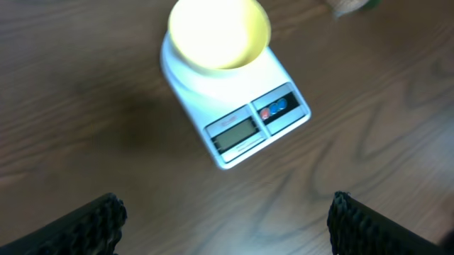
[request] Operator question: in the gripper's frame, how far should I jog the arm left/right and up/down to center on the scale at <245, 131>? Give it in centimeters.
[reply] Right 2cm, then down 7cm.
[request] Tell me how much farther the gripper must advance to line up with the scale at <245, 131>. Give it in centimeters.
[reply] Around 20cm.
